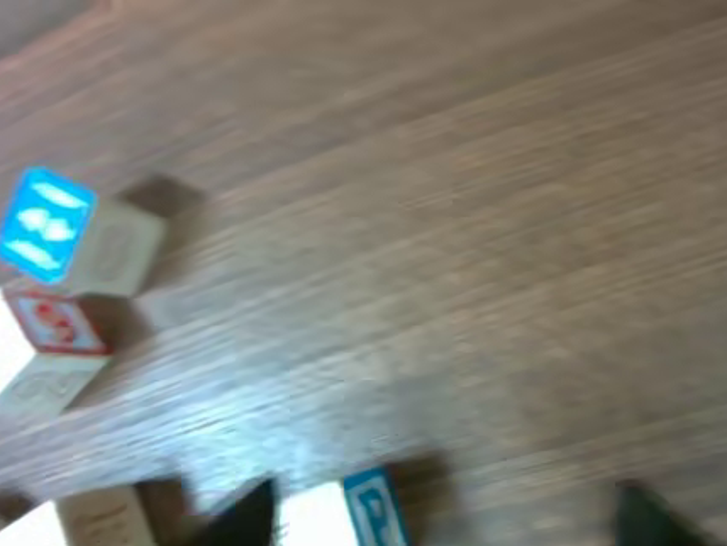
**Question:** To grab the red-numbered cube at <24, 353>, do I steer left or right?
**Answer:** Left

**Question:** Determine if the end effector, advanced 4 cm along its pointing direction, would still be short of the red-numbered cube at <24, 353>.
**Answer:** Yes

